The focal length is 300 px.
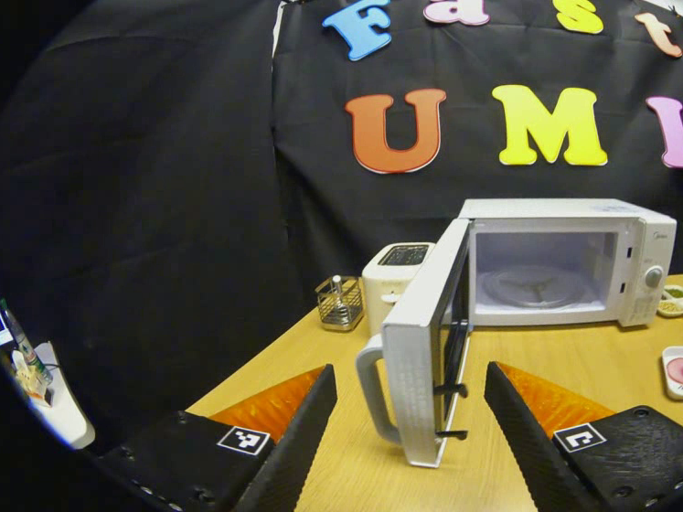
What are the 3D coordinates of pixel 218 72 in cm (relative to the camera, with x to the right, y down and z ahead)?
(-45.0, -63.9, 70.7)

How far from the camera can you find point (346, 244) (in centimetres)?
92.3

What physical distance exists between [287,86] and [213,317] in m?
0.883

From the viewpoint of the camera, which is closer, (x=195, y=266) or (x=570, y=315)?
(x=570, y=315)

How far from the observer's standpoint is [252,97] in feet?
2.661

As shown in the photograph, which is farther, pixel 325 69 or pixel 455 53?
pixel 325 69

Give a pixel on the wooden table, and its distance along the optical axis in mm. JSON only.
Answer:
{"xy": [529, 356], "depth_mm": 387}

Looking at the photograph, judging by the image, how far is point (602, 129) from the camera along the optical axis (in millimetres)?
531

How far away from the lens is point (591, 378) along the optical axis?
0.280 meters

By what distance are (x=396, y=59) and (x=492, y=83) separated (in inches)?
12.54

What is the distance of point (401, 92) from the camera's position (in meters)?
0.750

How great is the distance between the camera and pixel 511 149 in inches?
26.87

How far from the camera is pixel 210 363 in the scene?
0.823m

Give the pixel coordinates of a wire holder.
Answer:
(339, 303)

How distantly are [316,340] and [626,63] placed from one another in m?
1.331

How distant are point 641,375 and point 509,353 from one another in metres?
0.244

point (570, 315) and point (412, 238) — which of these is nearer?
point (570, 315)

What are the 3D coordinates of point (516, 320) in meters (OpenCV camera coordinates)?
(0.325, 0.147, 0.473)

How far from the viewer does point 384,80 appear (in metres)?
0.755
